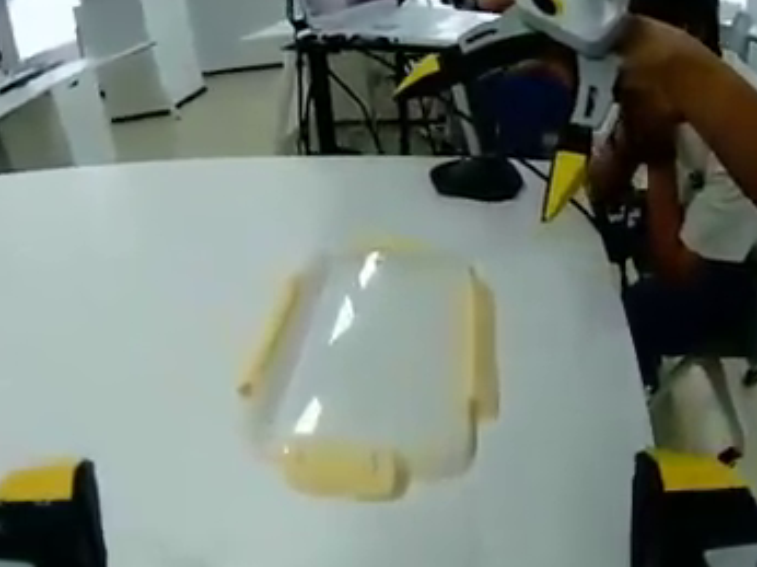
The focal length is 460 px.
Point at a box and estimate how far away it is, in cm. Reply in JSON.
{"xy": [373, 368], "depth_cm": 30.4}
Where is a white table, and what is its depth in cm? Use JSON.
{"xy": [47, 320], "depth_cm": 37.6}
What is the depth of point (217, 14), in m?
4.248
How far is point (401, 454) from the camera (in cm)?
24.8
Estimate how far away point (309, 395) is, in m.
0.291
